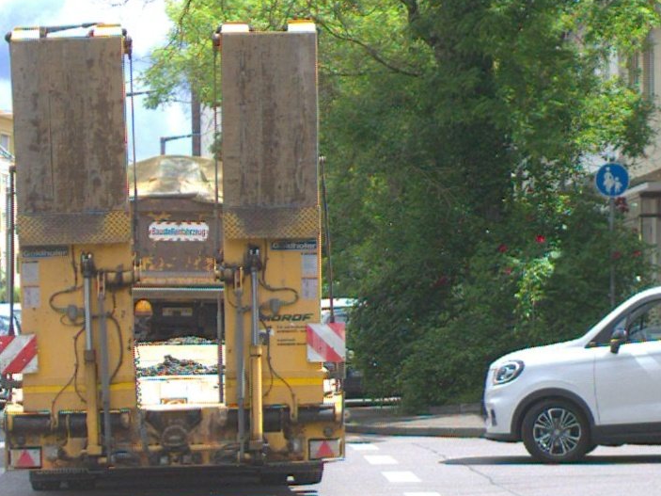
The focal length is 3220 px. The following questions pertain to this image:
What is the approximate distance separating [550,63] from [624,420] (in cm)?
1100

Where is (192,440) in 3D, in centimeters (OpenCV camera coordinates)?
(-102, 140, 2363)

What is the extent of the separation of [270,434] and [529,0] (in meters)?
17.5

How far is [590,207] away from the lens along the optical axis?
1585 inches

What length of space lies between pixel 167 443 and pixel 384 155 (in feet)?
59.8

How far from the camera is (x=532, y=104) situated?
40748mm

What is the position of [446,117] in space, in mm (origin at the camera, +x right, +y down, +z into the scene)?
(1471, -1658, 41284)

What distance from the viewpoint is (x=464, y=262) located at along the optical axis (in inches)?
1651

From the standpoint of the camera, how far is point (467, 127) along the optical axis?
40649 millimetres

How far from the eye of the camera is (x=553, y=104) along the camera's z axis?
40682 mm

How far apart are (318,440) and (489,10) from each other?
57.0 feet

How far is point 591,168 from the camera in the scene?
40.2 metres

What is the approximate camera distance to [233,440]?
2364cm

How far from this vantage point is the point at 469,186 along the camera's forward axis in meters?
40.8

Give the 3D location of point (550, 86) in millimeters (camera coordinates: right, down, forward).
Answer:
(2740, -2007, 40427)

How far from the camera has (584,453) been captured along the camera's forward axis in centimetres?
2829
